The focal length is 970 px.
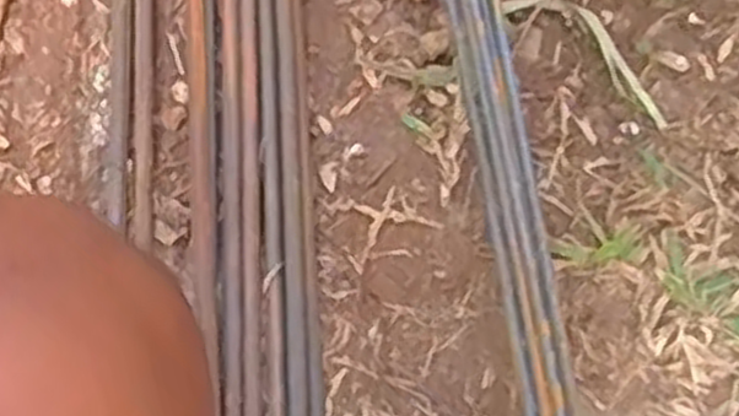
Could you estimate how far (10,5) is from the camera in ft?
2.42

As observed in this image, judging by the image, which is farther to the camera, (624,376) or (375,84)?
(375,84)

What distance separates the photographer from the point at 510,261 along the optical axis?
639 millimetres

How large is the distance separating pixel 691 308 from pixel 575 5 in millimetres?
265

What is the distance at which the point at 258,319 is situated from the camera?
2.151 ft

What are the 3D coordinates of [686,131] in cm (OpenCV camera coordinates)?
(24.2, -5.9, 77.0)

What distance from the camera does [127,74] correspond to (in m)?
0.72

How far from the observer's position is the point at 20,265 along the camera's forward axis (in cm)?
21.0

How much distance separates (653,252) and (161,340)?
541 millimetres

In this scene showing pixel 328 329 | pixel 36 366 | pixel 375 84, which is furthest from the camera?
pixel 375 84

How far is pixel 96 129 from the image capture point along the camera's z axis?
2.322 ft

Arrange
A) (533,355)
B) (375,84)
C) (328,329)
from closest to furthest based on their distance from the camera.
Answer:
(533,355), (328,329), (375,84)

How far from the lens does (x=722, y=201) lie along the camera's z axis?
0.74 m

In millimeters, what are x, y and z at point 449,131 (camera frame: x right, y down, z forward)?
(59, -57, 736)

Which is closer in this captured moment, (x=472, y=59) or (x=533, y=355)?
(x=533, y=355)

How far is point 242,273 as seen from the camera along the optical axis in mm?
668

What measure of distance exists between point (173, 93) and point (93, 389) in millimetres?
545

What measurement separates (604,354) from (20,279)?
0.54 meters

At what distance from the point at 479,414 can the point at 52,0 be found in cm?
45.2

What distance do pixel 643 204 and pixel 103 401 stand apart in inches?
23.28

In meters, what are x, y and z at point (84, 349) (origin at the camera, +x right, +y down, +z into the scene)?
(-0.062, 0.030, 0.204)

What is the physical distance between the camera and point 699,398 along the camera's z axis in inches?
26.84
